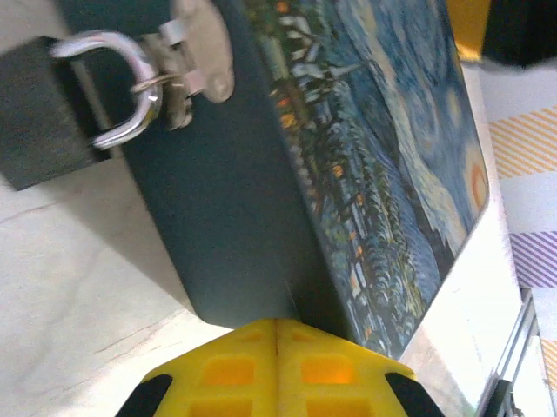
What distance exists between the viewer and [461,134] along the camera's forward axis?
0.139 metres

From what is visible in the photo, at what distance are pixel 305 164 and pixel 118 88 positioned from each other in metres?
0.063

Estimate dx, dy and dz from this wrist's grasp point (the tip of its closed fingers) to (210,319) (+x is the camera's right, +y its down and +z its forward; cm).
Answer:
(-2.4, 0.5, 3.3)

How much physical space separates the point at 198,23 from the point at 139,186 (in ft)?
0.213

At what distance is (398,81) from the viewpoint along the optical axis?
4.12 inches

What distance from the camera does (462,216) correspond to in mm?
131

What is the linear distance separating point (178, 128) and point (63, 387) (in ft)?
0.272

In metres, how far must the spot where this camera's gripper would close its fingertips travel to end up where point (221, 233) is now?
0.033

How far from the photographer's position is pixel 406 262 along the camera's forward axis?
0.097 metres

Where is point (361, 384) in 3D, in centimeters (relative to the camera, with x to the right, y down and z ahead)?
(1.6, 3.1, 6.0)

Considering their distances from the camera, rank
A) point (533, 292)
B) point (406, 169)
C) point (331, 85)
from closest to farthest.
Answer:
point (331, 85), point (406, 169), point (533, 292)

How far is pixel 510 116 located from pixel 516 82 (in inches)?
1.89

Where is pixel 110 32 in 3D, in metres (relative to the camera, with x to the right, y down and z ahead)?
(-0.038, -0.041, 0.079)

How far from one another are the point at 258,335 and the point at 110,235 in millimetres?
64

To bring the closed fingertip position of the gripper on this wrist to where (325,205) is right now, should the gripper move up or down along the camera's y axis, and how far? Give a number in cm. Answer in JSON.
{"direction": "up", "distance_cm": 3.6}

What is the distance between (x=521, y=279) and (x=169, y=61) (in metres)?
0.633

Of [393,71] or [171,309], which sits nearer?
[393,71]

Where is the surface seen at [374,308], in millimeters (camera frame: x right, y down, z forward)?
(25, 25, 85)

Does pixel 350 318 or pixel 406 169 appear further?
pixel 406 169

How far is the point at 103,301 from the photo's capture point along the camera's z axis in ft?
0.358

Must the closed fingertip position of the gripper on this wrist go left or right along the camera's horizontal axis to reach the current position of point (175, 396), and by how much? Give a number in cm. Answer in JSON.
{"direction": "left", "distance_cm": 1.7}

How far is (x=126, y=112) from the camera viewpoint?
3.95 inches

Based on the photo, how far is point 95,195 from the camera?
111 mm

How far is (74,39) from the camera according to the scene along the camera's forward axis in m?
0.080

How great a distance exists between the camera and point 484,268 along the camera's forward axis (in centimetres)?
38.4

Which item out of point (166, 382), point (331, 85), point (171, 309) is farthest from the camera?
point (171, 309)

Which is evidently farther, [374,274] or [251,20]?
[374,274]
